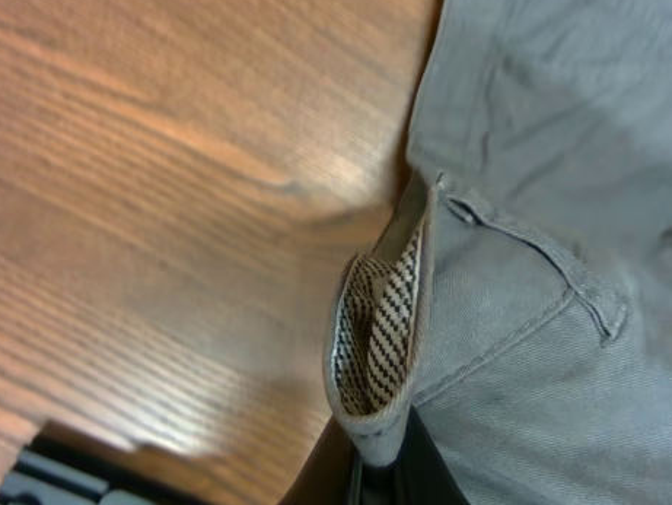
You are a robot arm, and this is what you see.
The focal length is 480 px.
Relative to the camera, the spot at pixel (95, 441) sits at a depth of 300 millimeters.
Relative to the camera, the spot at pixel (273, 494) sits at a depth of 312 millimeters.
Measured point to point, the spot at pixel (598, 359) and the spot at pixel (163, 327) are 277 millimeters apart.
